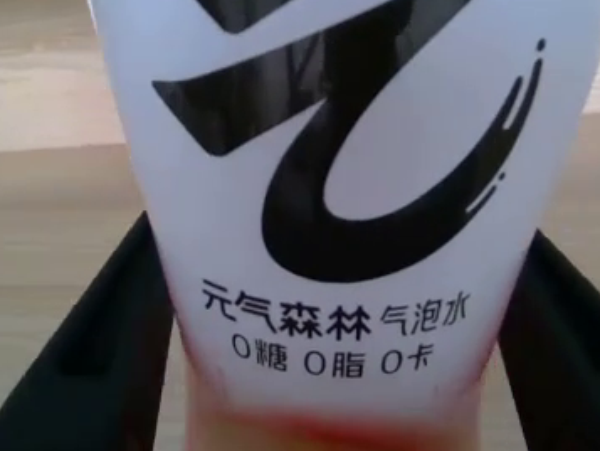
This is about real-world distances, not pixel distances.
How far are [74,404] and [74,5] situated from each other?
420mm

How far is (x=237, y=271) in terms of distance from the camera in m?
0.074

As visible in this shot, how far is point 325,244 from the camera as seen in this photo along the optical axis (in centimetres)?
6.8

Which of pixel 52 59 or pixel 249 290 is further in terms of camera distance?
pixel 52 59

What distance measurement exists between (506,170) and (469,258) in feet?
0.042

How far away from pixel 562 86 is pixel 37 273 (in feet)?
0.964

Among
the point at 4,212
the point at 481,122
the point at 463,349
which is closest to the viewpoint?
the point at 481,122

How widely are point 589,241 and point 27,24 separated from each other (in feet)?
1.414

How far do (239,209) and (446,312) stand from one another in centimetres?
3.3

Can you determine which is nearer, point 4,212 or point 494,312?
point 494,312

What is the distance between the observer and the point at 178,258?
79 millimetres

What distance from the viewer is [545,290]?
0.092 metres

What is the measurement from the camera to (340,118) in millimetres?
59

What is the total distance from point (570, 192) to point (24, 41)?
1.384 feet

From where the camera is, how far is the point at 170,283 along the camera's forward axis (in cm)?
8.7

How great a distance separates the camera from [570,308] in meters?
0.088

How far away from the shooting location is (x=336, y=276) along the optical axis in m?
0.071

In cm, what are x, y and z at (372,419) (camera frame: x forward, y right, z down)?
(8.6, 1.1, 3.1)

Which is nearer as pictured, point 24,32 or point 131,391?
point 131,391

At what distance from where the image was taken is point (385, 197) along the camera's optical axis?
6.5 centimetres

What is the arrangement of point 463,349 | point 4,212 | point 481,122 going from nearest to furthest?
point 481,122, point 463,349, point 4,212

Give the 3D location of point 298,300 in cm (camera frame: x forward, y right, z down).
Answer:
(7.4, 0.0, 1.0)

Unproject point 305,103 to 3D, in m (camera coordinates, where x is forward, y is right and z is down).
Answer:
(0.058, 0.001, -0.013)
